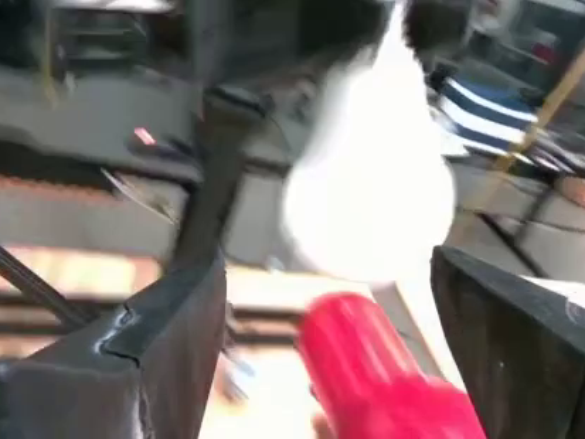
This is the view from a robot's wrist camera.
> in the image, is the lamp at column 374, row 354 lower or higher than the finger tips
Lower
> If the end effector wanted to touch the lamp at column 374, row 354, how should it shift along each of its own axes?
3.2 cm to the right, 10.9 cm down and 9.5 cm forward
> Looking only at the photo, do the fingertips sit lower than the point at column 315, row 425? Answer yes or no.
No
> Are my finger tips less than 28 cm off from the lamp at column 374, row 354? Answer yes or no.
Yes
